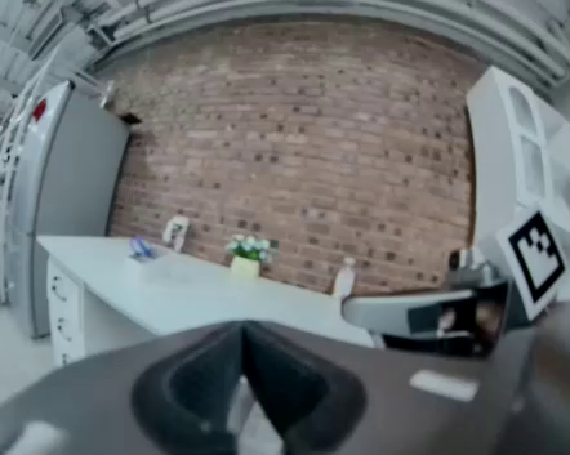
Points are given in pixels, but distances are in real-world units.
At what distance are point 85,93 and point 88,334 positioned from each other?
1.92 meters

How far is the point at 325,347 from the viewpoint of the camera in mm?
71

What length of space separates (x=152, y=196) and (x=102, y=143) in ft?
1.57

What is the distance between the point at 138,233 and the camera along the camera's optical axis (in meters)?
0.98

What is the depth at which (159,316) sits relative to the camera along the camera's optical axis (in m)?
0.32

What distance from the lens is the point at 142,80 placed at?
3.482 ft

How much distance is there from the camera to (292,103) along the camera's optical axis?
0.94m

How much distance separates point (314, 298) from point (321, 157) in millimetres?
626

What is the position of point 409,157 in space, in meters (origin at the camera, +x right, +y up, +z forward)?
(0.611, 0.326, 0.875)

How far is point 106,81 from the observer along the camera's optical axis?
112.4 centimetres

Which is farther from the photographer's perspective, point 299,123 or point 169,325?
point 299,123

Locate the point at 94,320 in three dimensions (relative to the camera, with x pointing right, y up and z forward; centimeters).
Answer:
(-62.2, -32.9, 42.2)

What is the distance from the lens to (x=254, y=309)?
0.50 metres

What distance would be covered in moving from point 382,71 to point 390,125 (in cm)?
36.1

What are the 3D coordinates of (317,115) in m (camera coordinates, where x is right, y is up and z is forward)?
(0.184, 0.562, 0.921)

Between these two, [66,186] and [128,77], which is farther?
[128,77]

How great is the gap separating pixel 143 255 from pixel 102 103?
5.437 feet

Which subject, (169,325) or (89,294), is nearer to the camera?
(169,325)

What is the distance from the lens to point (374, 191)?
0.88m

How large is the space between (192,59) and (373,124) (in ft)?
4.17

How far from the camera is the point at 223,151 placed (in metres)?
0.96

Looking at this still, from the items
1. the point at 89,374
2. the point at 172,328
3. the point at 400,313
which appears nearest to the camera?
the point at 89,374

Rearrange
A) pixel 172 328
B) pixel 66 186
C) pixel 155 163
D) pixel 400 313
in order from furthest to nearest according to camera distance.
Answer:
pixel 155 163, pixel 66 186, pixel 172 328, pixel 400 313
